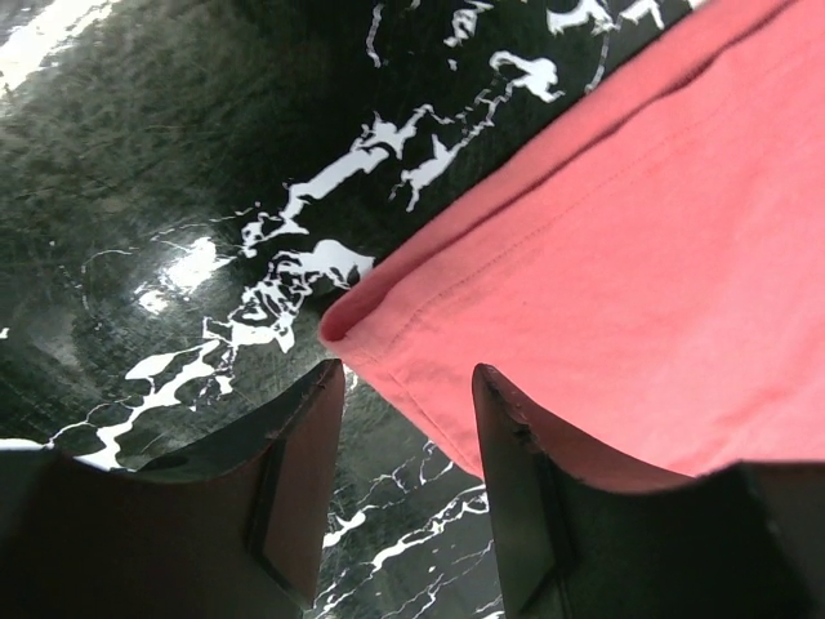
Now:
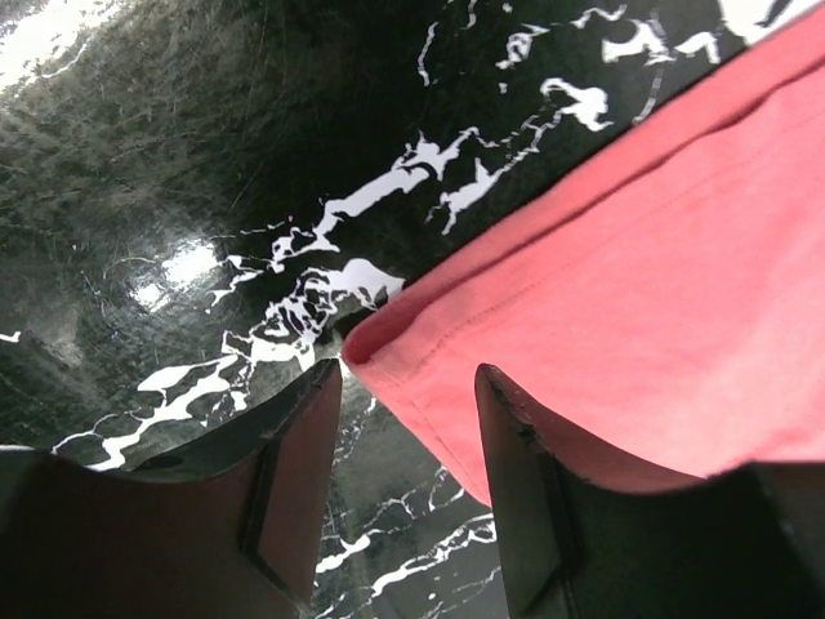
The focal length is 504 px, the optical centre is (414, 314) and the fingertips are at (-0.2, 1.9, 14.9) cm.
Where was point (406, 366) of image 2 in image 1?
[381, 341]
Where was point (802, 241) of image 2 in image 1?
[764, 199]
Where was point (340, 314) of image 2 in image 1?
[315, 294]
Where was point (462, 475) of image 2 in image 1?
[448, 447]
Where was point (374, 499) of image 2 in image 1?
[366, 476]
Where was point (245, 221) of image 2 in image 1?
[214, 209]
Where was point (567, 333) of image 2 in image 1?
[539, 302]
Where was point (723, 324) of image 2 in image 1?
[694, 285]
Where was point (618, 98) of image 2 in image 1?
[567, 68]
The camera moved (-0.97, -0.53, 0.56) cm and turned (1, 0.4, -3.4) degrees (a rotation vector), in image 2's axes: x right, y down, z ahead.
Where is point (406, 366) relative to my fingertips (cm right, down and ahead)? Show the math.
In image 1: (381, 341)
Lens distortion: small
Corrected for the turn = (381, 341) rotated by (-1, -0.4, 3.4) degrees = (376, 348)
Shift in x = 376 - 406 = -30 px
Pixels from centre = 376 - 414 = -38 px
Depth = (focal length * move right - pixels from centre * move ahead) / shift = (504 * (-0.97) - (-38) * 0.56) / (-30) = (-488.88 - (-21.28)) / (-30) = -467.6 / (-30) = 15.6 cm
Right of the camera = (x - centre x) * depth / focal length = (406 - 414) * 15.6 / 504 = -0.2 cm
Down from the camera = (y - centre y) * depth / focal length = (366 - 314) * 15.6 / 504 = 1.6 cm
Offset = (right, down, depth) - fingertips = (-0.2, 1.6, 15.6) - (-0.2, 1.9, 14.9) = (0.0, -0.3, 0.7) cm
If I closed now, would that point be between the fingertips? maybe
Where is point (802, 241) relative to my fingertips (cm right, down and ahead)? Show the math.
In image 1: (764, 199)
Lens distortion: small
Corrected for the turn = (764, 199) rotated by (-1, -0.4, 3.4) degrees = (763, 229)
Shift in x = 763 - 802 = -39 px
Pixels from centre = 763 - 414 = 349 px
Depth = (focal length * move right - pixels from centre * move ahead) / shift = (504 * (-0.97) - 349 * 0.56) / (-39) = (-488.88 - 195.44) / (-39) = -684.32 / (-39) = 17.5 cm
Right of the camera ≈ 13.7 cm
Down from the camera ≈ -2.6 cm
Offset = (right, down, depth) - fingertips = (13.7, -2.6, 17.5) - (-0.2, 1.9, 14.9) = (13.9, -4.5, 2.6) cm
If I closed now, would that point be between the fingertips? no
